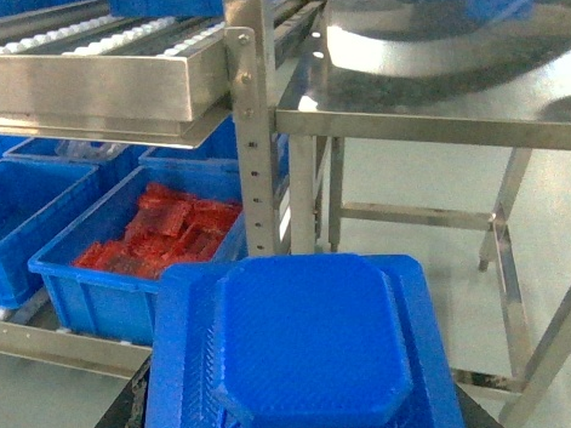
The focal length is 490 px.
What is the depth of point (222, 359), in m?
0.066
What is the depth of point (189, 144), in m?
0.570
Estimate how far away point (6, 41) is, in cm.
87.8
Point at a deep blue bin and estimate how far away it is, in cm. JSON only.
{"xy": [303, 417], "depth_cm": 6.1}
